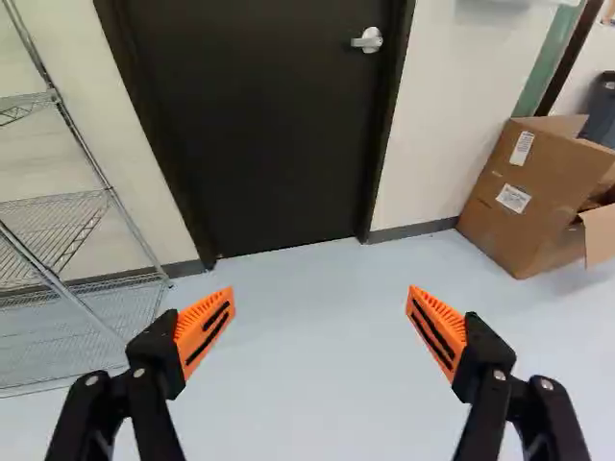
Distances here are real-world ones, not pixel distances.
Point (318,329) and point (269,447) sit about 0.425 m from each other.
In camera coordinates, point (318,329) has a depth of 1.012 m.
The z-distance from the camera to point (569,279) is 1.204 m.
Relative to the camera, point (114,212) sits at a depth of 0.954 m.
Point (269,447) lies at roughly 0.717 m from the camera.
